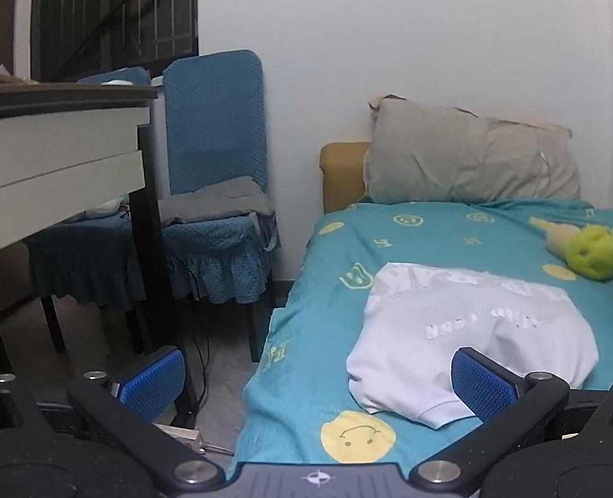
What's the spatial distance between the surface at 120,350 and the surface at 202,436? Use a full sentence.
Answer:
In the real scene, the surface at 120,350 and the surface at 202,436 are separated by 549 millimeters, point to point.
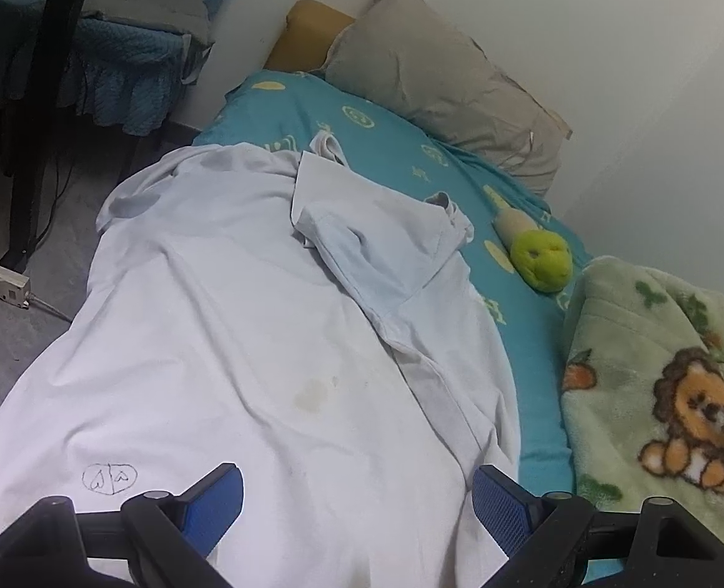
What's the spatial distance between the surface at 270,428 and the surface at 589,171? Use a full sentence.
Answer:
In the real scene, the surface at 270,428 and the surface at 589,171 are separated by 1525 millimeters, point to point.
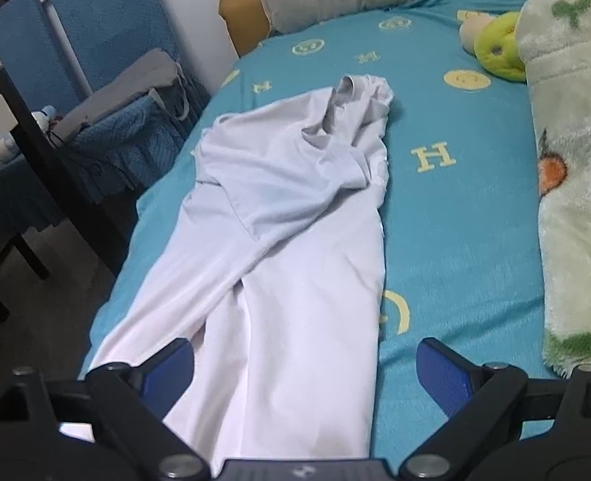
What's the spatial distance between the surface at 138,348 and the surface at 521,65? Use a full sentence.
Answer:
In the real scene, the surface at 138,348 and the surface at 521,65 are separated by 592 millimeters, point to point.
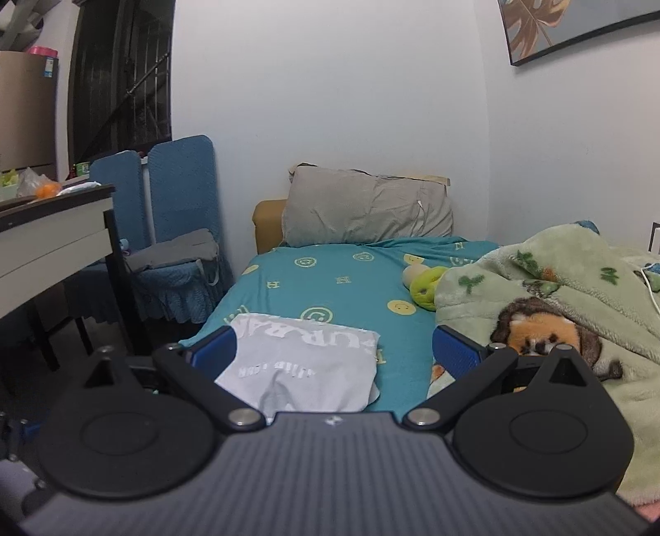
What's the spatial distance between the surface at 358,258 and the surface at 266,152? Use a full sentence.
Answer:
In the real scene, the surface at 358,258 and the surface at 266,152 are separated by 665 millimeters, point to point.
